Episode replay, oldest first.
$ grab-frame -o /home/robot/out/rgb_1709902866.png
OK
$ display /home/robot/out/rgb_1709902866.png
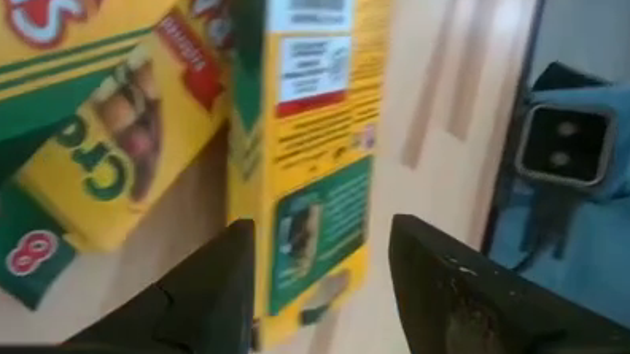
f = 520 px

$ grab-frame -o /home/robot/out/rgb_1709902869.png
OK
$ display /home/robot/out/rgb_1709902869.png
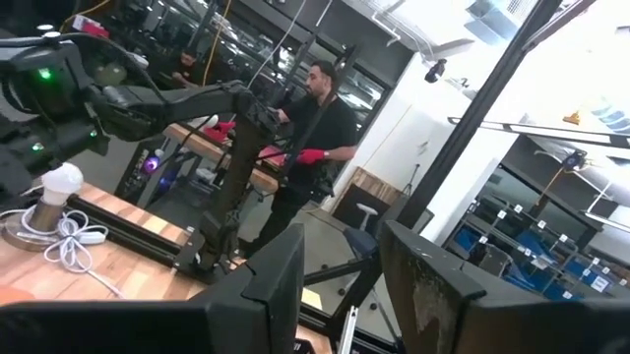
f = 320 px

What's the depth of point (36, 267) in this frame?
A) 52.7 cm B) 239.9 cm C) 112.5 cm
A)
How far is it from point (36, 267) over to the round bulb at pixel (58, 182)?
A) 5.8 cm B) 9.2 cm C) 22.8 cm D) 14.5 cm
D)
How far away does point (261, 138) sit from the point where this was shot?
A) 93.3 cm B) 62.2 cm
B)
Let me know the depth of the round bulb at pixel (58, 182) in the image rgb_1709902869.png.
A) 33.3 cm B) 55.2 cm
B)
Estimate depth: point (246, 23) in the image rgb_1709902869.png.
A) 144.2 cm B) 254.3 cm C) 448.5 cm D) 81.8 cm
C)
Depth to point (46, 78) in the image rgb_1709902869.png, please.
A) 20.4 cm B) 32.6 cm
B)
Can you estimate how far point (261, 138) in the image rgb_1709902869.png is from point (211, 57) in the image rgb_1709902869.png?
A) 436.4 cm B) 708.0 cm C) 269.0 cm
A)
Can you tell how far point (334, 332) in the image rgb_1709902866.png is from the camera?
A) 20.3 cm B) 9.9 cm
A)
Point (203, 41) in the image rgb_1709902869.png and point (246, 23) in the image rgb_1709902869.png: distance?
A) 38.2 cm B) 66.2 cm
B)
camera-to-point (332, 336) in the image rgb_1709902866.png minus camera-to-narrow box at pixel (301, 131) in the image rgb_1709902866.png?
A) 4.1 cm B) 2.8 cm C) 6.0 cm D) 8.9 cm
C)
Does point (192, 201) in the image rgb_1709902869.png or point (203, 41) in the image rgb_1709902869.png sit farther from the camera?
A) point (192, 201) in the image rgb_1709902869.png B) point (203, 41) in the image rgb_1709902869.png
B)
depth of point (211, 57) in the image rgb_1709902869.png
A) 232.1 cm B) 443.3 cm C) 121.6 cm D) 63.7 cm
B)
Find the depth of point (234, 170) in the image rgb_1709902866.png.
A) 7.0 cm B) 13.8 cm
B)
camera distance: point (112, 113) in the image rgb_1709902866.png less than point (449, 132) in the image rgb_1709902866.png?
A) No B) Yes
B)
